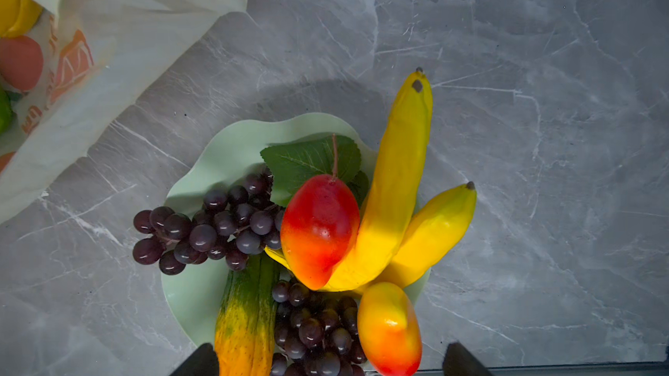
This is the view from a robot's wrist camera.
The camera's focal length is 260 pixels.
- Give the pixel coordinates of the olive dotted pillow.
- No olive dotted pillow in view, so I can't say.
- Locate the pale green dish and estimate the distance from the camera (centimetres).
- (x=196, y=172), 20.3 centimeters
